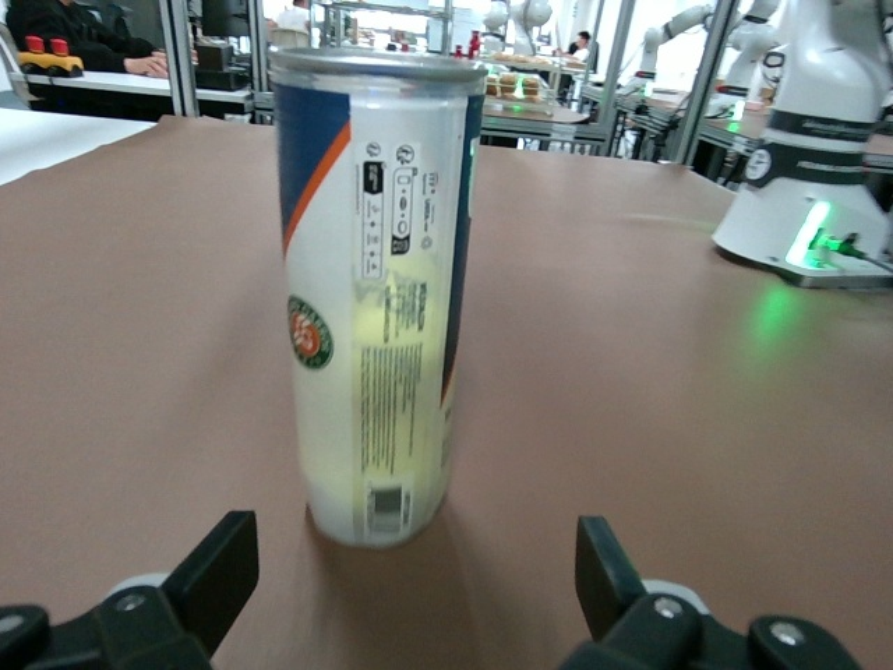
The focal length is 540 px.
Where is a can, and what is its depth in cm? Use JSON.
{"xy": [377, 129], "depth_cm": 15.7}
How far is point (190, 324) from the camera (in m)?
0.43
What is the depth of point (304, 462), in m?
0.24
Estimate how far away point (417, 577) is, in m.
0.25
